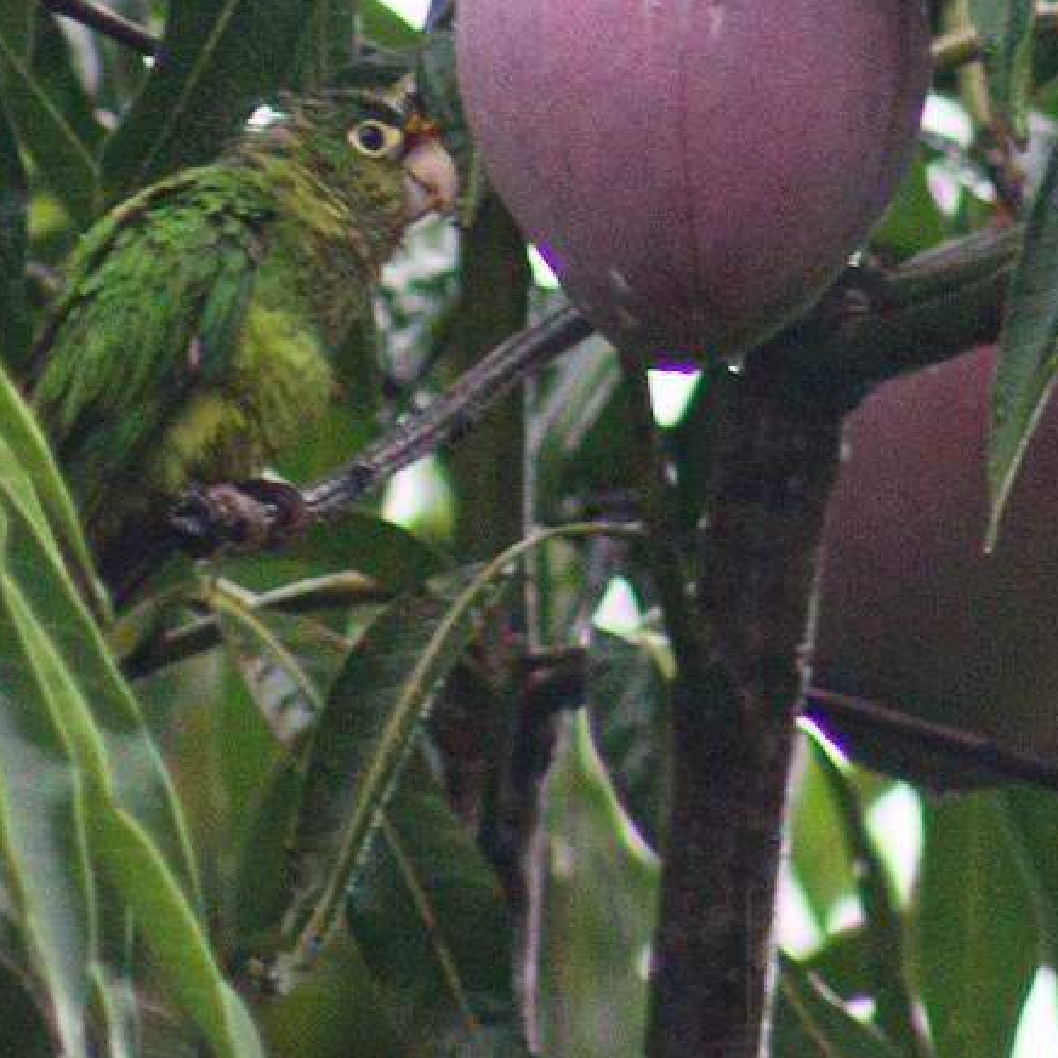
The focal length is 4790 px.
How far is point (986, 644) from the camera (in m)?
1.238
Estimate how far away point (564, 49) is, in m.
1.018
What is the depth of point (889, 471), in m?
1.251
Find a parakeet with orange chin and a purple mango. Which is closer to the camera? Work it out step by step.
Parakeet with orange chin: pixel (222, 304), depth ~ 129.8 cm
Purple mango: pixel (687, 69), depth ~ 100.7 cm
Depths: 100.7 < 129.8
Closer to the camera: purple mango
